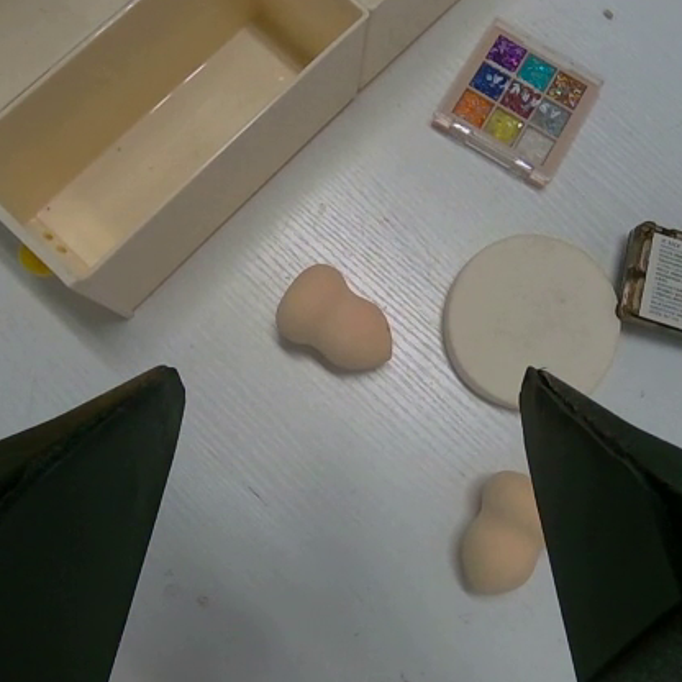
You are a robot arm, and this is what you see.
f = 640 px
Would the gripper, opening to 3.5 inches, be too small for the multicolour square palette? Nope.
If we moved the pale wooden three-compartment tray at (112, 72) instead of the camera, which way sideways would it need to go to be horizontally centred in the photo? right
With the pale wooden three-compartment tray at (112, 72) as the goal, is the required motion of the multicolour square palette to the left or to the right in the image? left
